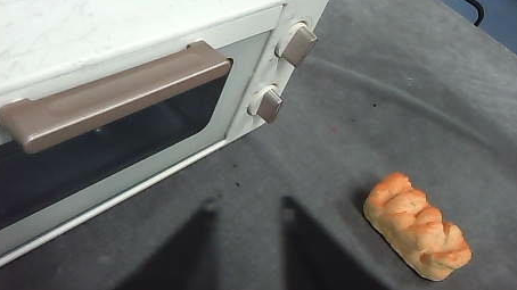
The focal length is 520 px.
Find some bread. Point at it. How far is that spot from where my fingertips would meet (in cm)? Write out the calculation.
Where the fingertips would meet: pixel (255, 213), depth: about 12.3 cm
Bread: pixel (431, 245), depth: about 46.8 cm
Ahead = object depth - fingertip depth = 46.8 - 12.3 = 34.5 cm
Right of the fingertips: about 16.1 cm
Down from the fingertips: about 11.1 cm
Straight-line distance = sqrt(ahead^2 + right^2 + down^2) = sqrt(34.5^2 + 16.1^2 + 11.1^2) = 39.7 cm
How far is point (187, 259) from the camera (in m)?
0.091
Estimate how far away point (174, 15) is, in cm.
32.3
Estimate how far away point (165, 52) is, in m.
0.313
